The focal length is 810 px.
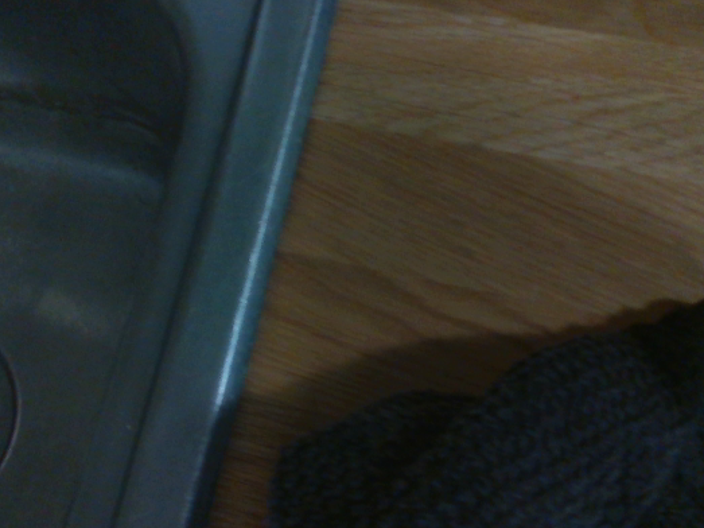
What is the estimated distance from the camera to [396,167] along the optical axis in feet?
0.900

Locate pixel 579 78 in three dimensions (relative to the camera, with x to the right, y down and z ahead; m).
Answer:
(0.076, -0.062, 0.276)

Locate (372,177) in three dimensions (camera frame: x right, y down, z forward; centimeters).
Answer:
(0.7, -2.9, 27.4)

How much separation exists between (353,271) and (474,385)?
0.053 m

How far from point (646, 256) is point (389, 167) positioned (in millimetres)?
87

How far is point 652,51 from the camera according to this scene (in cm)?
27.6

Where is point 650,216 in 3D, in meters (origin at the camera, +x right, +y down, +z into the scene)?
(0.095, -0.015, 0.261)

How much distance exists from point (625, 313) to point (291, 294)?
0.105 m

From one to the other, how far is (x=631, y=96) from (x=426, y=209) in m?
0.078

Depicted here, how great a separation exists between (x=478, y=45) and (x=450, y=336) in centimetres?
10.2

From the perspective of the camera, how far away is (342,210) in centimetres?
27.2

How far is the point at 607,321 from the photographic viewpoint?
254mm

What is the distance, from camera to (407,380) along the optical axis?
0.257m

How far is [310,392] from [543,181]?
0.102 meters

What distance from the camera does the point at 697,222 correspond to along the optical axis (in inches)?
10.21

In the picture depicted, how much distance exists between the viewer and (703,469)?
225 mm

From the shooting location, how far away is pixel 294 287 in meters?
0.267

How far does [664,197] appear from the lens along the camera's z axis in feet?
0.861
